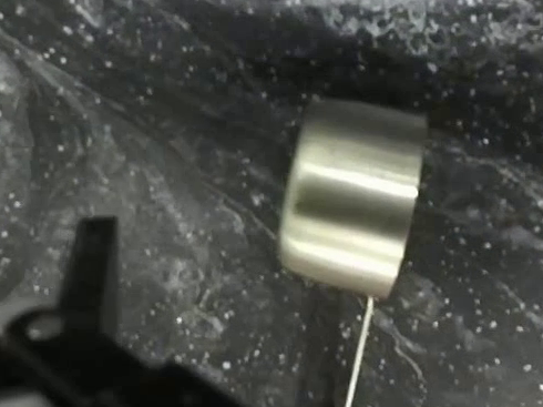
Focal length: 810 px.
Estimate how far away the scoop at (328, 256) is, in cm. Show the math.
Real size ≈ 2.5 cm
Opposite edges: (279, 245), (398, 273)
Apparent size = sqrt((398 - 279)^2 + (273 - 245)^2) = 122 px
Depth = focal length * real size / apparent size = 810 * 2.5 / 122 = 16.6 cm
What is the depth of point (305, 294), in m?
0.214
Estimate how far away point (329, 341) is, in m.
0.216
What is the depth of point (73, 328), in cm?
11.5
